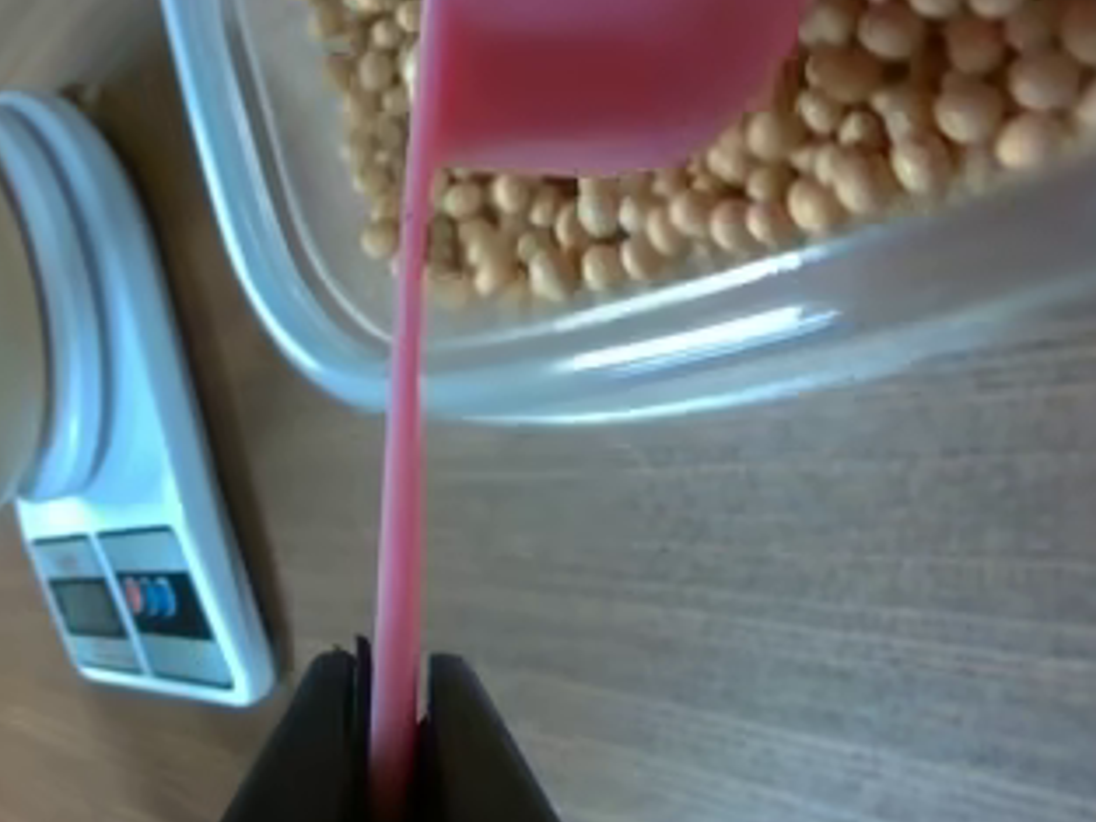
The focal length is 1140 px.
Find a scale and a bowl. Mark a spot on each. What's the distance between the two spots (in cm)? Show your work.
Scale: at (120, 519), depth: about 38.1 cm
Bowl: at (814, 316), depth: about 11.2 cm
Difference across the image: about 15.2 cm
Depth difference = 38.1 - 11.2 = 26.9 cm
Distance = sqrt(difference across the image^2 + depth difference^2) = sqrt(15.2^2 + 26.9^2) = 30.9 cm
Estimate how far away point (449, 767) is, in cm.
7.1
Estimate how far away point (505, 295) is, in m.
0.17
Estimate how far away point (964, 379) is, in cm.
17.0
